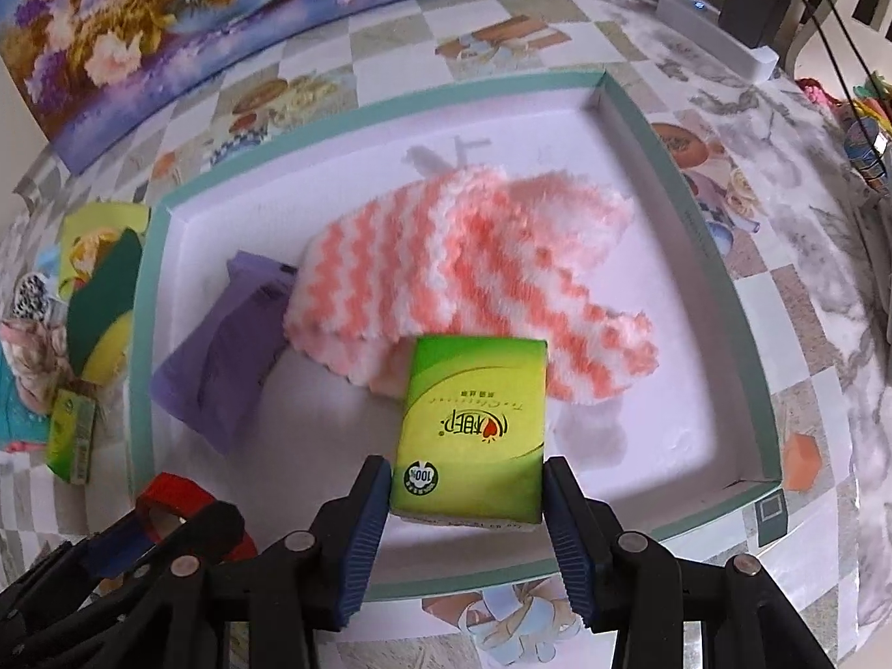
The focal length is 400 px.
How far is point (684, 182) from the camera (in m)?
0.154
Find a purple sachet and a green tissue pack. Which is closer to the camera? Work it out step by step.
Purple sachet: pixel (209, 382), depth ~ 14.8 cm
Green tissue pack: pixel (470, 455), depth ~ 11.9 cm
Comparison: 11.9 < 14.8
Closer: green tissue pack
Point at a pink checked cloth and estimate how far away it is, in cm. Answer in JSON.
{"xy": [477, 252], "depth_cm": 15.0}
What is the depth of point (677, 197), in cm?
16.2
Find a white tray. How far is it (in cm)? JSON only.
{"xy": [687, 449], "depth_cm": 15.4}
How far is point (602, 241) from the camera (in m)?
0.139
